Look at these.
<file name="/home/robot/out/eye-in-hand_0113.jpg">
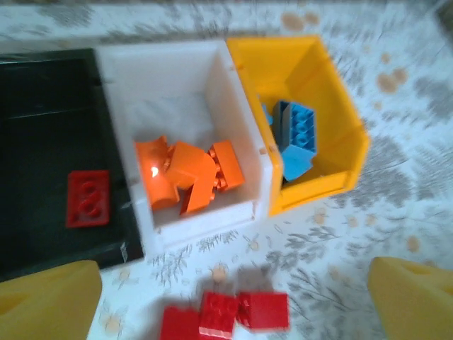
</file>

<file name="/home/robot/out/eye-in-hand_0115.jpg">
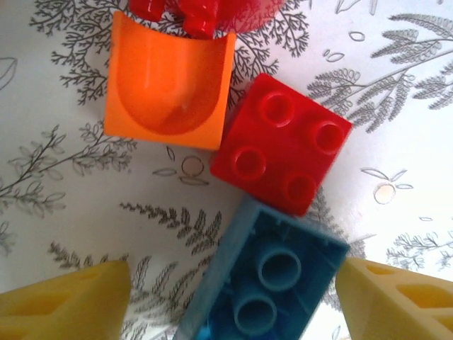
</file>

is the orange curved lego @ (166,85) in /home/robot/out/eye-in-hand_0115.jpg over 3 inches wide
no
